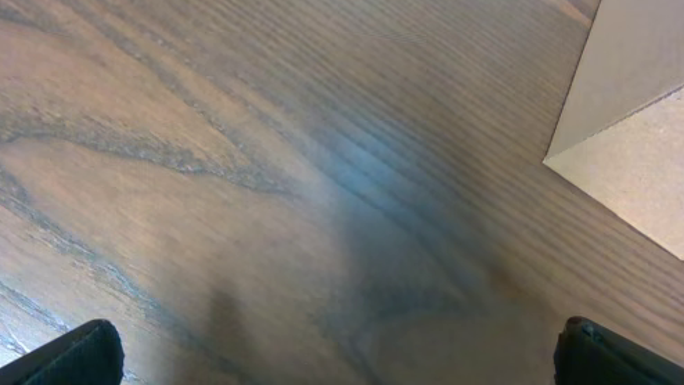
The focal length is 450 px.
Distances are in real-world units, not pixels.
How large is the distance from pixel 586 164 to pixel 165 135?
0.18 m

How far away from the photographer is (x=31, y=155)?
0.15 m

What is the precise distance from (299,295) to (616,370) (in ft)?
0.35

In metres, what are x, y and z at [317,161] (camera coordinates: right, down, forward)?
(-0.010, -0.013, 0.182)

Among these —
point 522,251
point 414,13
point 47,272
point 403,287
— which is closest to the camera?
point 47,272

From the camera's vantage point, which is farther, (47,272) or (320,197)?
(320,197)

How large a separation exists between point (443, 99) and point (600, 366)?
0.15 meters

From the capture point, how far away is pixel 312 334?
0.16 m

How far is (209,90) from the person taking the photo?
17.9cm

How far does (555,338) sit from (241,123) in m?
0.16

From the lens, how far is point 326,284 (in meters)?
0.17

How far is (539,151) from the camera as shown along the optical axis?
0.22 meters

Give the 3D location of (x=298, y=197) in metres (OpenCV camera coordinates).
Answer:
(-0.017, 0.002, 0.175)

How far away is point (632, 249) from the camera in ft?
0.70

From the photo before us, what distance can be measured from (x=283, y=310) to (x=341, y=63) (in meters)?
0.11

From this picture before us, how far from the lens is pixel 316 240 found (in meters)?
0.17

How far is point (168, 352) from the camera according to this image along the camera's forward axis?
14.5 centimetres

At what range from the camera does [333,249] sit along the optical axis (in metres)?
0.17

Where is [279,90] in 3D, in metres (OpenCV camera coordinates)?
(-0.026, -0.043, 0.188)

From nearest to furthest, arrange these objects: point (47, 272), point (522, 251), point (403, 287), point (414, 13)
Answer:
1. point (47, 272)
2. point (403, 287)
3. point (522, 251)
4. point (414, 13)

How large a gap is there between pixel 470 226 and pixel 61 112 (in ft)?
0.54

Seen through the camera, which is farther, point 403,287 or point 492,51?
point 492,51

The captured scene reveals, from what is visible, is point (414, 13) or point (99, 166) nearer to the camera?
point (99, 166)
